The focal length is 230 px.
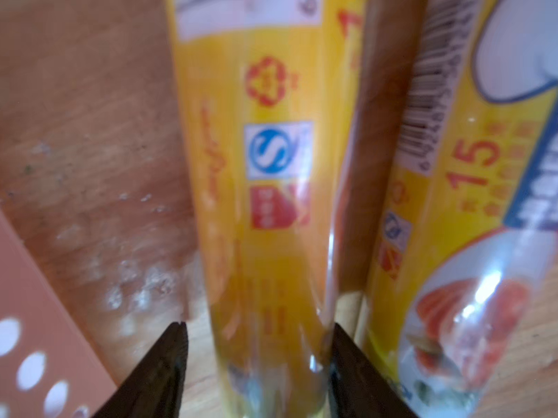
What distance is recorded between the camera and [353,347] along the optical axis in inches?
3.19

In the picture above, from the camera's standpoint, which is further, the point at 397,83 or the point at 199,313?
the point at 199,313

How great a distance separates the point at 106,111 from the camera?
0.07 m

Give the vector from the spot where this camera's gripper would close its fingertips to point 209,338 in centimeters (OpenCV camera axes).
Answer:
(-2.6, 0.7, 1.2)

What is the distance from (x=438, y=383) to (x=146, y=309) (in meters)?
0.11

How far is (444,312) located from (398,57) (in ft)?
0.23

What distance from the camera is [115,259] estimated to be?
0.283ft

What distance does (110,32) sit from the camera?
0.06 metres

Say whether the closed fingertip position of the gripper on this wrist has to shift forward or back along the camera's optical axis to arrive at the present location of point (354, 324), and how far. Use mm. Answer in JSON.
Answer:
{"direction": "forward", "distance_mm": 22}

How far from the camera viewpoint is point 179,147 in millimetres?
76

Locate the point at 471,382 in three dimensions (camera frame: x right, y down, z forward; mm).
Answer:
(56, 48, 75)

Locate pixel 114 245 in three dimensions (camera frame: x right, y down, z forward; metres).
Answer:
(-0.062, 0.013, 0.084)

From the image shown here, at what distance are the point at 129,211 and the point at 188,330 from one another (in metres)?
0.06

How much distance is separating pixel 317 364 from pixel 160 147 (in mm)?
83

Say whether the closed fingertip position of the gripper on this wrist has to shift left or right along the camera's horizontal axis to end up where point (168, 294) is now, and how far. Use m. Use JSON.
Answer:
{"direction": "left", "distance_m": 0.039}

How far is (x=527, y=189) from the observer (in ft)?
0.18

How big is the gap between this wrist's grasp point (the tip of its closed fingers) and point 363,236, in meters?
0.06

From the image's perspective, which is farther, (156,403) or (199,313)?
(199,313)

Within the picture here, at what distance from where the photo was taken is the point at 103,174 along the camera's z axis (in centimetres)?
7.5

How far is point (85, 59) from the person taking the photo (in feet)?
0.21

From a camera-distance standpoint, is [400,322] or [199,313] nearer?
[400,322]

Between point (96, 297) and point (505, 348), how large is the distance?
14.0 centimetres

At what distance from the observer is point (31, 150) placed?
0.07m

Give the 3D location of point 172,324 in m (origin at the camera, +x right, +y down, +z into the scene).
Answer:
(-0.041, 0.042, 0.088)

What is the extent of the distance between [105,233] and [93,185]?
0.057ft
